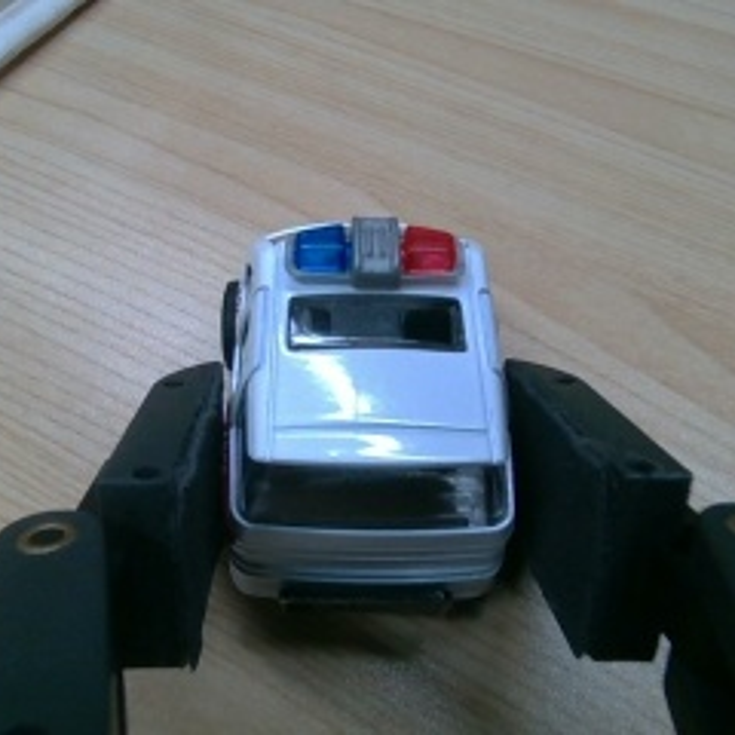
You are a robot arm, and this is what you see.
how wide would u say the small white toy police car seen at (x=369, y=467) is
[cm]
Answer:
Close to 3.4 cm.
